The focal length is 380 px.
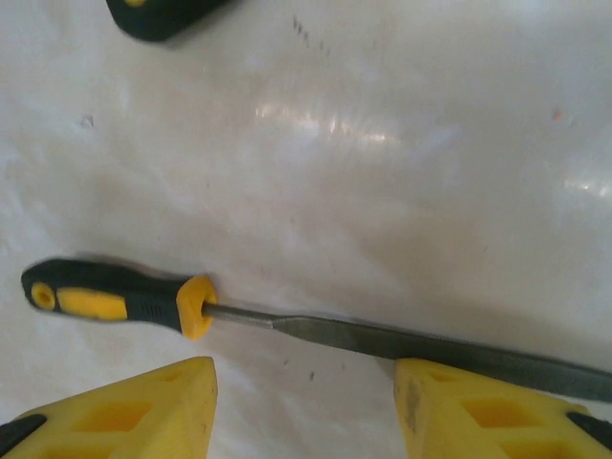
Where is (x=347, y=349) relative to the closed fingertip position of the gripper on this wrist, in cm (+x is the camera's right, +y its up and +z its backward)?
(1.0, 0.6, -0.2)

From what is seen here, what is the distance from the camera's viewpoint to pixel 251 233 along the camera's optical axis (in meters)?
0.099

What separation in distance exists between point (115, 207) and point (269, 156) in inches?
2.16

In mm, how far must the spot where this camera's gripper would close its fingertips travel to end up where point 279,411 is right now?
23

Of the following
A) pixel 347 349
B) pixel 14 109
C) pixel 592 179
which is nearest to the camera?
pixel 592 179

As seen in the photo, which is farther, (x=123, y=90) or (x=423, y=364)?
(x=123, y=90)

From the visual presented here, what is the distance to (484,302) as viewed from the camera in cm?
8.2

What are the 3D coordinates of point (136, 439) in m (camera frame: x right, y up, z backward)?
(-0.026, -0.032, -0.057)

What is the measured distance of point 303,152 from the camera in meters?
0.089

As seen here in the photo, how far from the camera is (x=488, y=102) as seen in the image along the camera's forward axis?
0.074m

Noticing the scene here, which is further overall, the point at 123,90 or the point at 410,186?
the point at 123,90

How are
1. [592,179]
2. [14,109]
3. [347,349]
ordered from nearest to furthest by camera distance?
[592,179]
[347,349]
[14,109]

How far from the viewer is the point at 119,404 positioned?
70mm

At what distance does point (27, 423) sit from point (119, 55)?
0.091 m

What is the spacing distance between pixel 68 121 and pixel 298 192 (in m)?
0.079

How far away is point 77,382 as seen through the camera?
0.458 ft

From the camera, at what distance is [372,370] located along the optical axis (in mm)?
94

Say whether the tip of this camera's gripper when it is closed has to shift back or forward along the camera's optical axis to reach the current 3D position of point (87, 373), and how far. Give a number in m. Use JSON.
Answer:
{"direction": "forward", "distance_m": 0.043}

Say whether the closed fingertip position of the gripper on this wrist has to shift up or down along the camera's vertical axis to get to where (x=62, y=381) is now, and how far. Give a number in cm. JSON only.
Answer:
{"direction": "down", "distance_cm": 2.1}

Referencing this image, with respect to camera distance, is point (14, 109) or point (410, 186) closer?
point (410, 186)

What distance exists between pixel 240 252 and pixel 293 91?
0.142 ft

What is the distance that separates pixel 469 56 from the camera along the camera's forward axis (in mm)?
73

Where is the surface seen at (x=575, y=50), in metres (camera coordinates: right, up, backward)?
(0.049, 0.033, -0.067)

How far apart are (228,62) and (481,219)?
0.228 ft

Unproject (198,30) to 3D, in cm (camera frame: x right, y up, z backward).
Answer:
(-2.7, 5.1, -9.3)

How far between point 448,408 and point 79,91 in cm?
12.6

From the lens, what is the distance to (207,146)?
99mm
